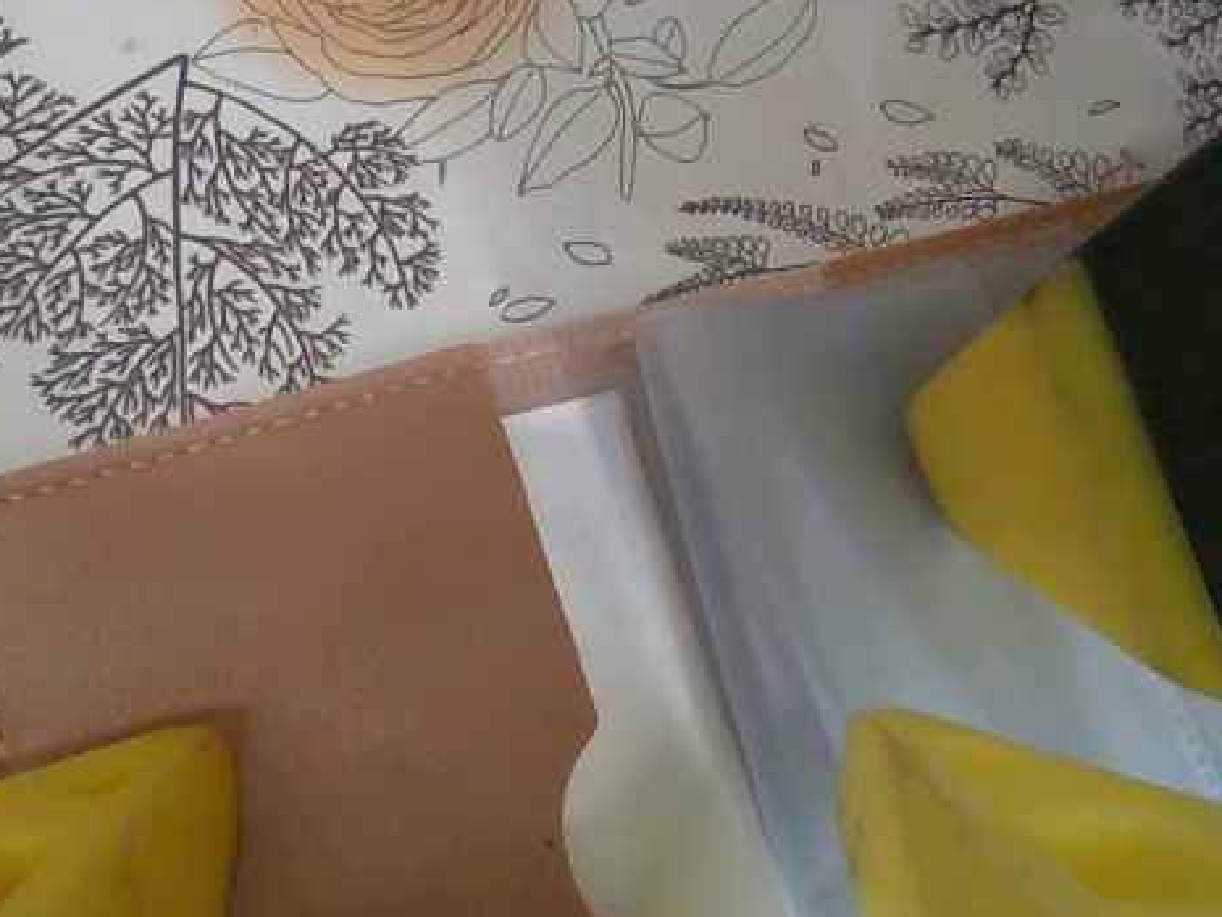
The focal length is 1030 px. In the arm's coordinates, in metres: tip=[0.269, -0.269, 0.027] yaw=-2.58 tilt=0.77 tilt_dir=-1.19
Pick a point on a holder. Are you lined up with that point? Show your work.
Holder: at (327, 631)
Going straight down, the gripper lands at: (518, 764)
Gap right in the picture ~ -0.020 m
Gap up in the picture ~ 0.013 m
Picture right, in the arm's axes = (cos(yaw), sin(yaw)) = (cos(-2.58), sin(-2.58)) = (-0.846, -0.533)
Picture up, in the arm's axes = (-sin(yaw), cos(yaw)) = (0.533, -0.846)
Move = gap right * picture right + gap up * picture up = -0.020 * (-0.846, -0.533) + 0.013 * (0.533, -0.846) = (0.024, 0.000) m
New position = tip + move = (0.269, -0.269) + (0.024, 0.000) = (0.293, -0.269) m
Length of the move = sqrt(0.024**2 + 0.000**2) = 0.024 m
Lined up (within 0.02 m)? 0.024 >= 0.02, so no
